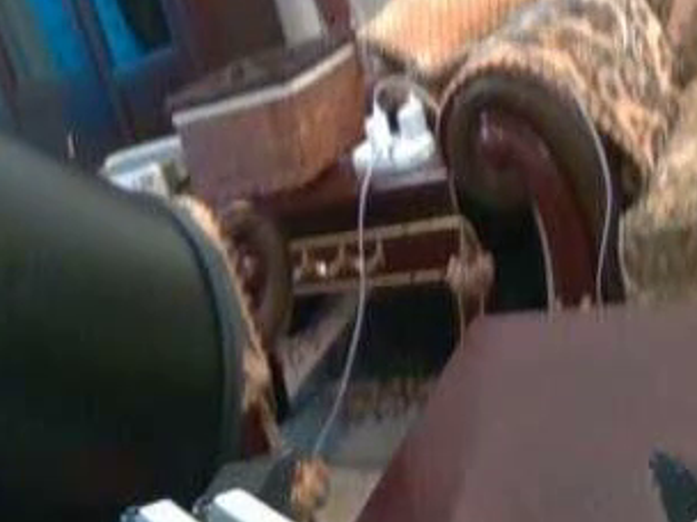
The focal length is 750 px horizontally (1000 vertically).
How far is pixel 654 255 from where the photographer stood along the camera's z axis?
1.18m

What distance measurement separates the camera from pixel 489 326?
3.054 feet

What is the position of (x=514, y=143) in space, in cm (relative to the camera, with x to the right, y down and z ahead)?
(29.7, -15.9, 129.6)

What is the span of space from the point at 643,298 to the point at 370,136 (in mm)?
669

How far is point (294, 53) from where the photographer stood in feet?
6.11

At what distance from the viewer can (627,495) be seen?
62.0 centimetres

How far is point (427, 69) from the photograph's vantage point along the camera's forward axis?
1.66 meters

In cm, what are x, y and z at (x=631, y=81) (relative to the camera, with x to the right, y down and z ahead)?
(55.1, -26.3, 138.4)

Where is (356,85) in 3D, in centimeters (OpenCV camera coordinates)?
(2.4, -32.7, 183.9)

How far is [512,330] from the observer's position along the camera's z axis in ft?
2.97

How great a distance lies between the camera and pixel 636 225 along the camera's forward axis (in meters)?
1.20

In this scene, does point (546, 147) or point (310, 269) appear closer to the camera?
point (546, 147)

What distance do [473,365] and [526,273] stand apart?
0.58 meters

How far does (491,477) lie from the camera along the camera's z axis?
2.325 ft

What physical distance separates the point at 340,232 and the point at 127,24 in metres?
1.13

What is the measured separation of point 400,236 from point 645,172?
0.56 m

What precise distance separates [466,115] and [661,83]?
0.47 m

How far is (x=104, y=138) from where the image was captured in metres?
2.66

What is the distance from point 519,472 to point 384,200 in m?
0.94
